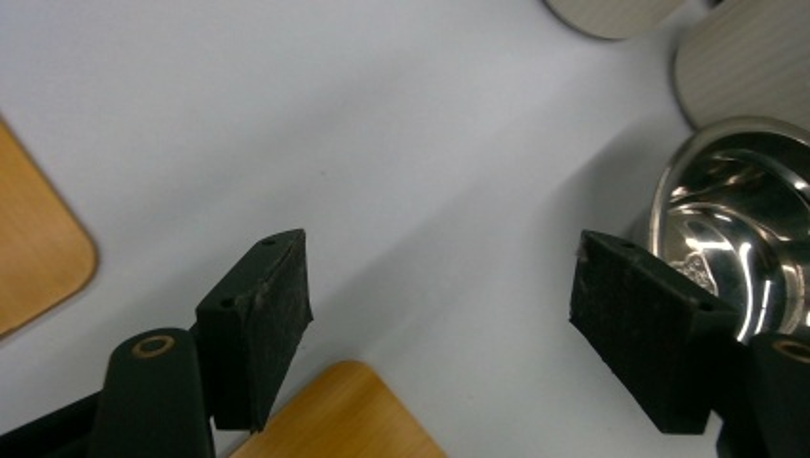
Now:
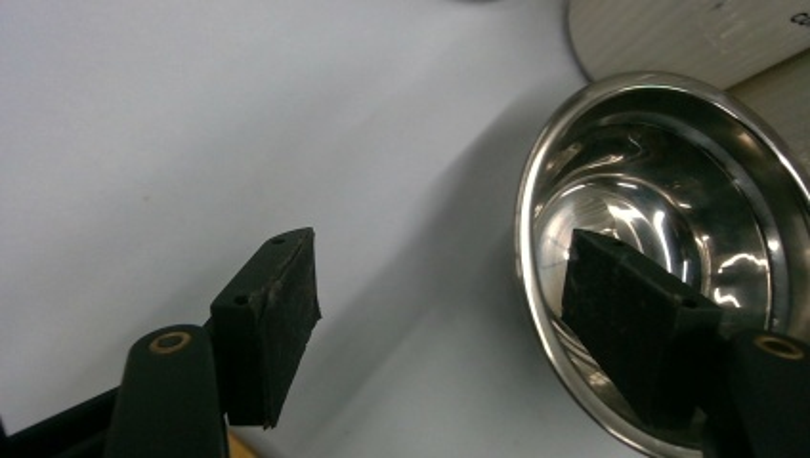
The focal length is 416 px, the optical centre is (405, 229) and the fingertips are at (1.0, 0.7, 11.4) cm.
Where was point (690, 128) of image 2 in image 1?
[789, 171]
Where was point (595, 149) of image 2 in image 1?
[701, 180]
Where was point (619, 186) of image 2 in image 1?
[713, 216]
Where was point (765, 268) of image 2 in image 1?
out of view
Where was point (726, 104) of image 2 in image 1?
out of view
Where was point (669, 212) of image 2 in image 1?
[757, 244]
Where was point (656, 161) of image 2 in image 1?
[753, 197]
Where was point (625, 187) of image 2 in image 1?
[718, 218]
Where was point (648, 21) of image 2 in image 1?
[761, 75]
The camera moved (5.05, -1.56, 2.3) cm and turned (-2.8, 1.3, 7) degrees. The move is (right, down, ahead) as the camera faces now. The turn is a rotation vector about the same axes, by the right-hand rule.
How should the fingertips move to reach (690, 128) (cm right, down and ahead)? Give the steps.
Match in image 1: (789, 171)
Lens distortion: small
With the camera's turn undone = (789, 171) rotated by (2.8, -1.3, -7) degrees = (765, 106)
Shift in x = 765 - 690 = 75 px
Pixels from centre = 765 - 405 = 360 px
Depth = (focal length * move right - pixels from centre * move ahead) / shift = (416 * 5.05 - 360 * 2.3) / 75 = (2100.8 - 828) / 75 = 1272.8 / 75 = 17.0 cm
Right of the camera = (x - centre x) * depth / focal length = (690 - 405) * 17.0 / 416 = 11.6 cm
Down from the camera = (y - centre y) * depth / focal length = (128 - 229) * 17.0 / 416 = -4.1 cm
Offset = (right, down, depth) - fingertips = (11.6, -4.1, 17.0) - (1.0, 0.7, 11.4) = (10.6, -4.8, 5.6) cm
Would closing now pinch that exact spot? no
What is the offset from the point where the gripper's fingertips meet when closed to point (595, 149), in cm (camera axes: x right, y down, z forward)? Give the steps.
Match in image 1: (701, 180)
Lens distortion: small
With the camera's turn undone = (701, 180) rotated by (2.8, -1.3, -7) degrees = (680, 125)
Shift in x = 680 - 595 = 85 px
Pixels from centre = 680 - 405 = 275 px
Depth = (focal length * move right - pixels from centre * move ahead) / shift = (416 * 5.05 - 275 * 2.3) / 85 = (2100.8 - 632.5) / 85 = 1468.3 / 85 = 17.3 cm
Right of the camera = (x - centre x) * depth / focal length = (595 - 405) * 17.3 / 416 = 7.9 cm
Down from the camera = (y - centre y) * depth / focal length = (149 - 229) * 17.3 / 416 = -3.3 cm
Offset = (right, down, depth) - fingertips = (7.9, -3.3, 17.3) - (1.0, 0.7, 11.4) = (6.9, -4.0, 5.9) cm
Would closing now pinch that exact spot? no
